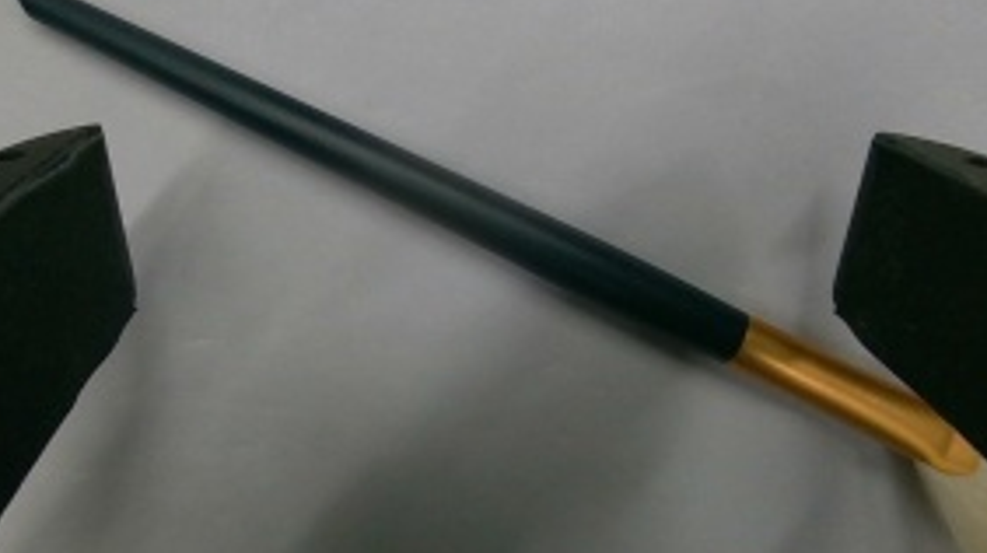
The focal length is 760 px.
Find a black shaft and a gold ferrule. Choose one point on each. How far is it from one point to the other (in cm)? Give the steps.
Black shaft: pixel (582, 264), depth ~ 10.4 cm
Gold ferrule: pixel (869, 404), depth ~ 10.2 cm
Difference in the image plane ~ 4.3 cm
Depth difference = 10.4 - 10.2 = 0.2 cm
Distance = sqrt(difference in the image plane**2 + depth difference**2) = sqrt(4.3**2 + 0.2**2) = 4.3 cm
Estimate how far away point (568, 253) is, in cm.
10.4
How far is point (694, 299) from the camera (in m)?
0.103
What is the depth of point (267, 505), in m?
0.106
